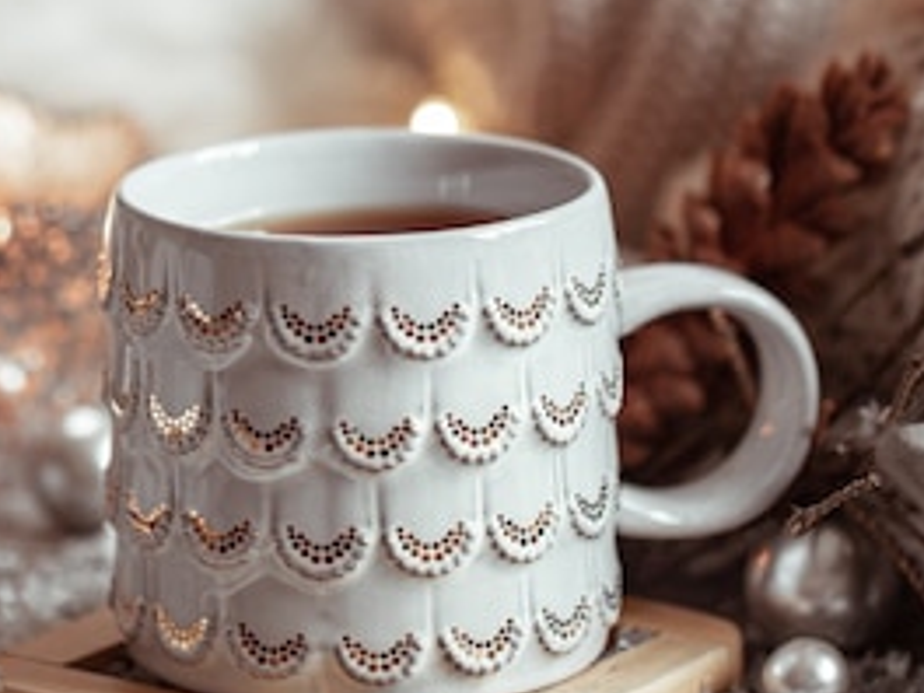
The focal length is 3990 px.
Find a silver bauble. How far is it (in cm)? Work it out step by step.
Location: (820, 586)
Endpoints: (747, 582), (894, 589)
Size in the image = sqrt((894 - 747)**2 + (589 - 582)**2) = 147 px
True size ~ 2.6 cm
Depth = focal length * true size / size in the image = 3990 * 2.6 / 147 = 70.6 cm
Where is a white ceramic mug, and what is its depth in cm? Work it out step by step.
Location: (397, 418)
Endpoints: (117, 432), (817, 390)
Size in the image = sqrt((817 - 117)**2 + (432 - 390)**2) = 701 px
True size ~ 11.7 cm
Depth = focal length * true size / size in the image = 3990 * 11.7 / 701 = 66.6 cm
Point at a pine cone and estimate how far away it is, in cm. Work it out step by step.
Location: (761, 243)
Endpoints: (624, 467), (869, 54)
Size in the image = sqrt((869 - 624)**2 + (467 - 54)**2) = 480 px
True size ~ 8.9 cm
Depth = focal length * true size / size in the image = 3990 * 8.9 / 480 = 74.0 cm
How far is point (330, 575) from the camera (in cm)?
65.8
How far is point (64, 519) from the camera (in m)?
0.798
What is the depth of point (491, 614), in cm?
66.3
